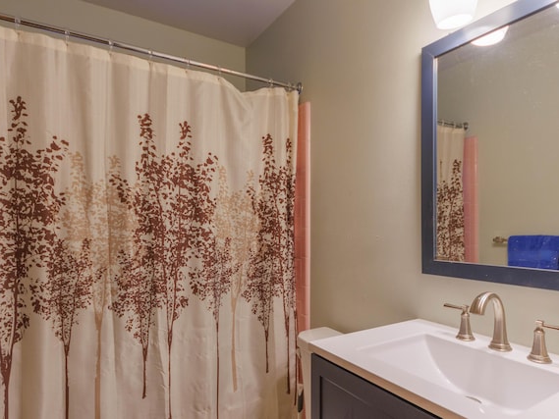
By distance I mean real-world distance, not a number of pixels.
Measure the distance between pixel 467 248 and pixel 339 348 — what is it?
531 mm

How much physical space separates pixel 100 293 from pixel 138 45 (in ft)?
4.98

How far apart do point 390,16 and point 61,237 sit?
1519 mm

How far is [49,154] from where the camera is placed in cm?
120

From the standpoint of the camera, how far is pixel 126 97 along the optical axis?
1.34m

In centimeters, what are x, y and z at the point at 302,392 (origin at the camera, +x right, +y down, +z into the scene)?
(12, 94, 172)

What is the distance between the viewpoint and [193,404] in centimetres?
148

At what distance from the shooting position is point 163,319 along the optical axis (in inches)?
55.2

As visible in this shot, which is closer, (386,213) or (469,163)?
(469,163)

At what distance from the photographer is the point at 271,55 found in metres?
2.10

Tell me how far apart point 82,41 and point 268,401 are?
2250 mm

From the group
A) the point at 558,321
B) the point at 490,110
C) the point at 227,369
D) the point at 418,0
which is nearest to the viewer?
the point at 558,321

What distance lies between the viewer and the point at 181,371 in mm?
1461

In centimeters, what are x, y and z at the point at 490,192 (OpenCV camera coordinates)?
(65, -5, 104)

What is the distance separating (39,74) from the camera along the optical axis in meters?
1.17

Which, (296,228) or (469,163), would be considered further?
(296,228)

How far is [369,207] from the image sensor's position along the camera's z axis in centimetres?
141

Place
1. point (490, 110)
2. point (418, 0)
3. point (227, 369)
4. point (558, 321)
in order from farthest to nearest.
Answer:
point (227, 369) > point (418, 0) > point (490, 110) > point (558, 321)

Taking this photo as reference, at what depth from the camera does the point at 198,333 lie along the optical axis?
149cm

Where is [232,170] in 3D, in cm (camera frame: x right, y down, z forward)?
(-23, -19, 160)

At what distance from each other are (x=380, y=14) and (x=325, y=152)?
0.62 metres

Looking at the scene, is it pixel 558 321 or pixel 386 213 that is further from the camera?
pixel 386 213

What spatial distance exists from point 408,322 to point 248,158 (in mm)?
994
